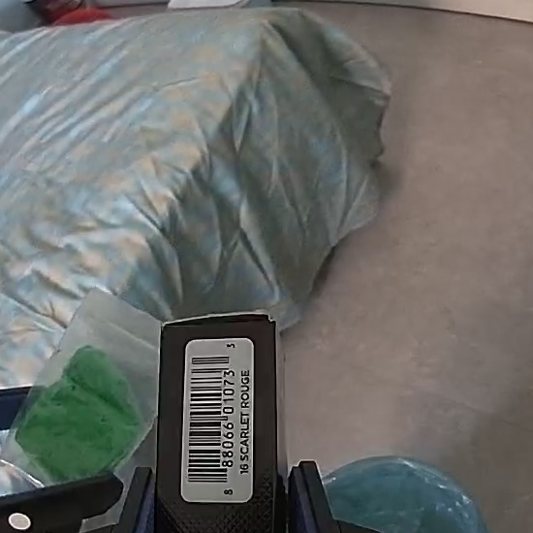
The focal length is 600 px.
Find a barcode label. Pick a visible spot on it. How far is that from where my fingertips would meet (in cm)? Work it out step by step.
Where the fingertips would meet: at (232, 495), depth: about 12.9 cm
Barcode label: at (216, 483), depth: about 11.1 cm
Ahead = object depth - fingertip depth = 11.1 - 12.9 = -1.8 cm
Right of the fingertips: about -0.3 cm
Down from the fingertips: about -0.8 cm
Total distance = sqrt(ahead^2 + right^2 + down^2) = sqrt((-1.8)^2 + (-0.3)^2 + (-0.8)^2) = 2.0 cm
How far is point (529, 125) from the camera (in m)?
1.017
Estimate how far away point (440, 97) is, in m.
1.122
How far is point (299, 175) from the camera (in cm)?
88.4
